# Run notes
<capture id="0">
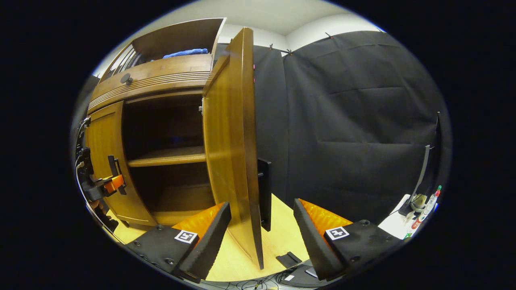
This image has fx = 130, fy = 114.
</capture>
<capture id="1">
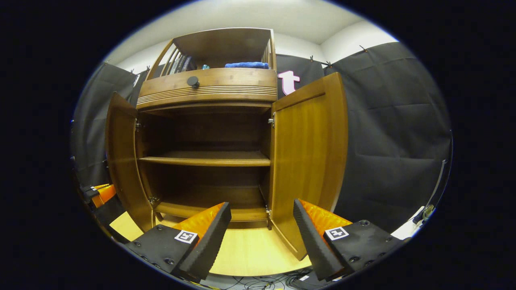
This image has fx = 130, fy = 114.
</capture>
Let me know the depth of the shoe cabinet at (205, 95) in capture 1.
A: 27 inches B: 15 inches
B
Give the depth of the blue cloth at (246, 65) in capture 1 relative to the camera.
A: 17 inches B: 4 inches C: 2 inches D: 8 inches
A
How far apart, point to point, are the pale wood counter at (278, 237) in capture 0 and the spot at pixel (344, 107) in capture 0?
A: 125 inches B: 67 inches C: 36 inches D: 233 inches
C
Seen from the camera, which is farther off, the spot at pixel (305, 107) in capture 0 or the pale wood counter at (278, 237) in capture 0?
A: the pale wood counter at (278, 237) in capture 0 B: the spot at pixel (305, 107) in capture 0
B
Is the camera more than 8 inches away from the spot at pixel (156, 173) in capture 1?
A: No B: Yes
B
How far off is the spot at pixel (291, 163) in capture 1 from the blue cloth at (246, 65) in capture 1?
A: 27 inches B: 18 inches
B
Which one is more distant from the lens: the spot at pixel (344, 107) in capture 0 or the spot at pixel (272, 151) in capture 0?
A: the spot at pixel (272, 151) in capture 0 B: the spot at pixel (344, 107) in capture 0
A
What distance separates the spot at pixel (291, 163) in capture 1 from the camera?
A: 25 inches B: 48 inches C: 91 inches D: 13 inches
D
